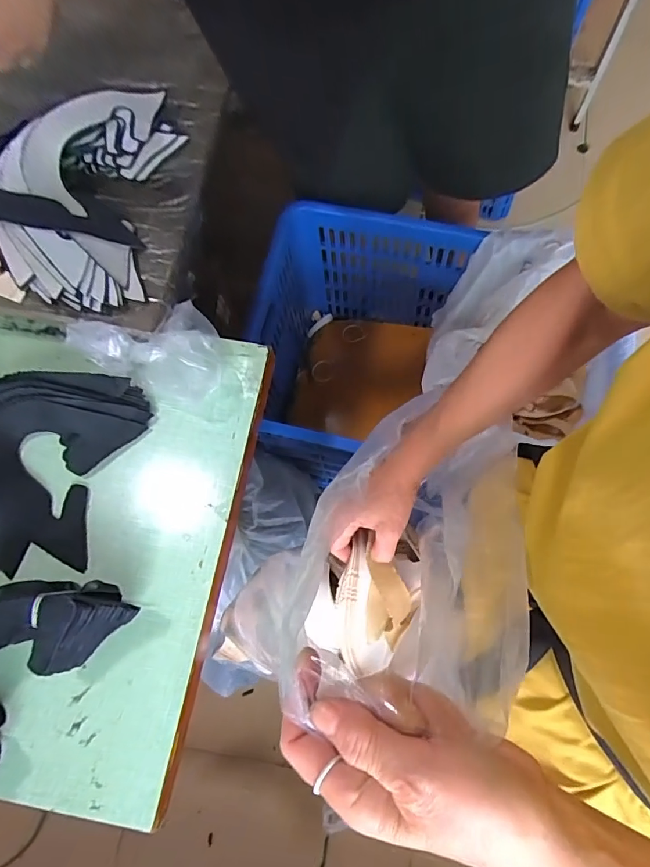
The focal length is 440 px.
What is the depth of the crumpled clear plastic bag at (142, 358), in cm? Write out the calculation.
Edge pixels: (72, 347), (211, 324)
Real span ≈ 15.9 cm
Span in pixels = sqrt((211 - 72)^2 + (347 - 324)^2) = 141 px
Distance = focal length * real span / span in pixels = 440 * 15.9 / 141 = 49.6 cm
